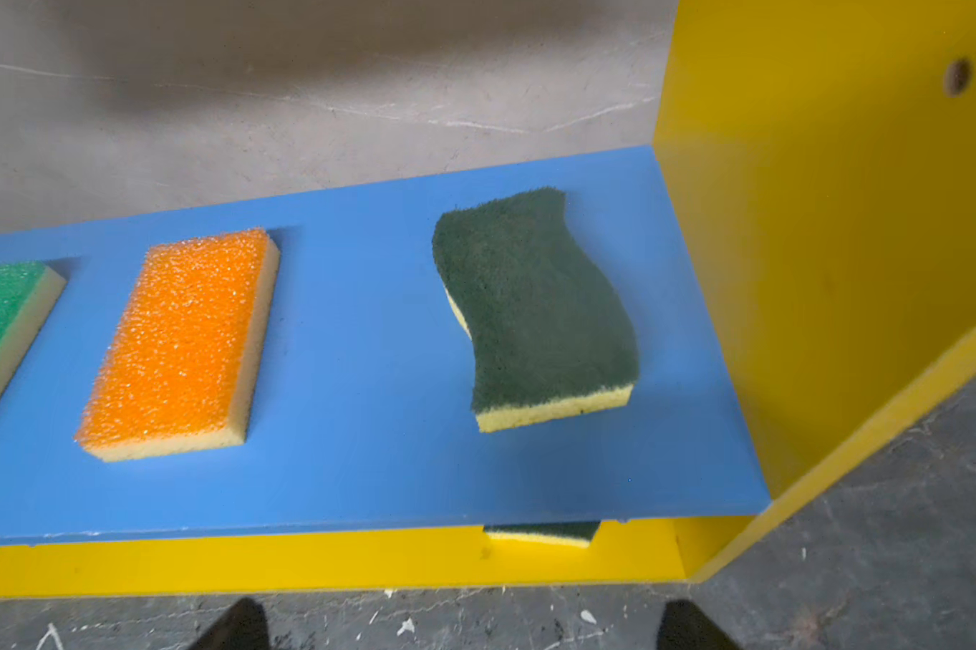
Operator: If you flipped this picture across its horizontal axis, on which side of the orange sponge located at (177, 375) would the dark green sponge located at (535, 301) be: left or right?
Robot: right
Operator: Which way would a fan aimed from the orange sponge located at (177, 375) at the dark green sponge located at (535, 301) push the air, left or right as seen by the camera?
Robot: right
